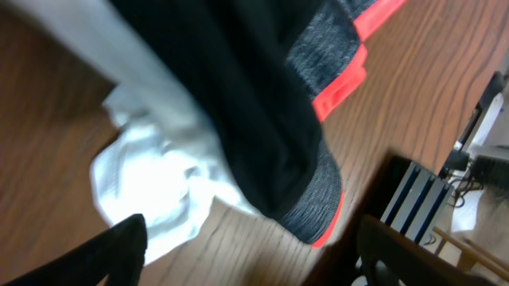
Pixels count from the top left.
How much should the hand move in the plane at right angles to the fingers to point right at the black fabric at column 203, row 35, in inches? Answer: 0.9 inches to the left, 2.6 inches up
I'm aiming for the red strip at column 319, row 243: left or right from here? Answer: right
Please report the distance between the lens and the black fabric at column 203, row 35. I need it in inches. Answer: 4.9 inches
tcp to the red strip at column 319, row 243 along the approach axis, how far
I need it in inches. Answer: 2.2 inches
